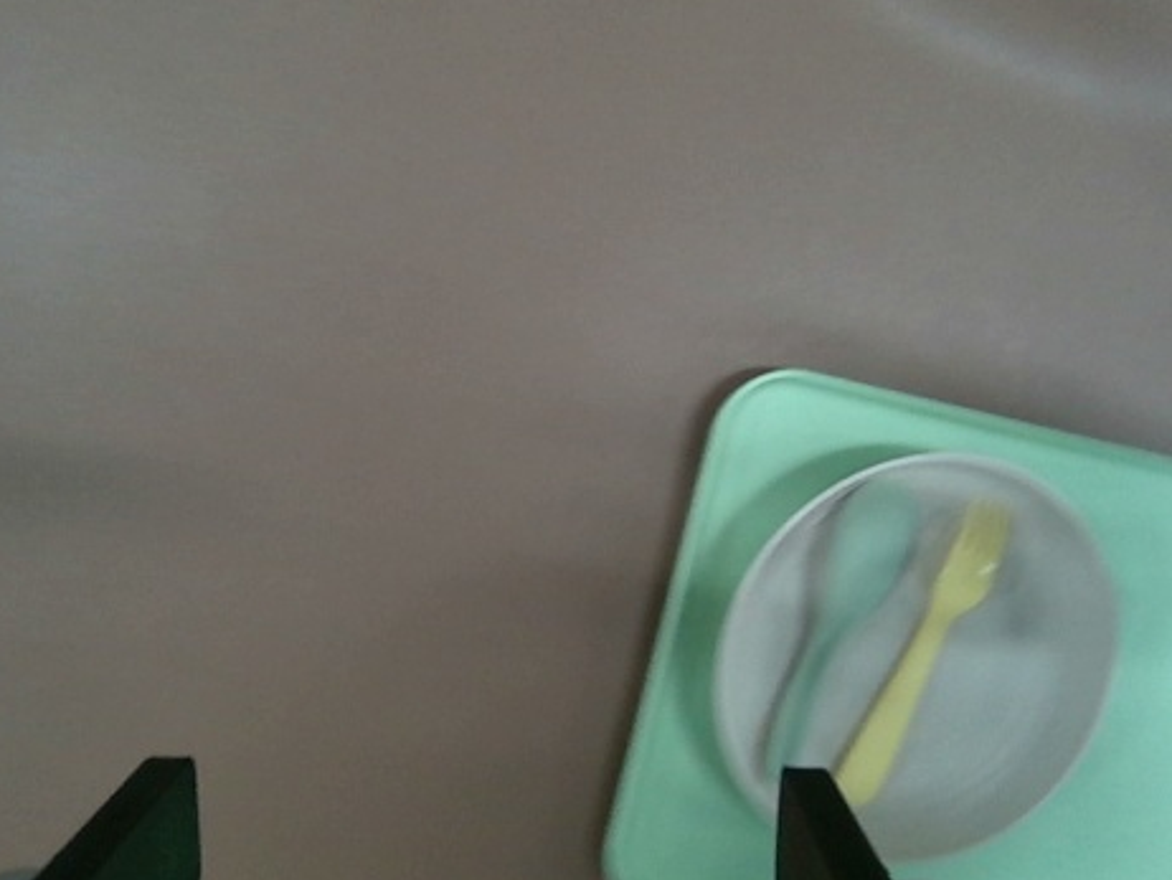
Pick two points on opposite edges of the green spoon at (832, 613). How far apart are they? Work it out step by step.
Actual span: about 13.4 cm
Edges: (763, 751), (895, 488)
Span in pixels = sqrt((895 - 763)^2 + (751 - 488)^2) = 294 px
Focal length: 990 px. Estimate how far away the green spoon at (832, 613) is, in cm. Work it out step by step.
Distance = focal length * actual span / span in pixels = 990 * 13.4 / 294 = 45.1 cm
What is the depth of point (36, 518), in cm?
40.2
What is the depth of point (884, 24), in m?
0.43
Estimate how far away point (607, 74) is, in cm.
41.4
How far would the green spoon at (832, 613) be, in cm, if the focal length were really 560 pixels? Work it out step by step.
Distance = focal length * actual span / span in pixels = 560 * 13.4 / 294 = 25.5 cm
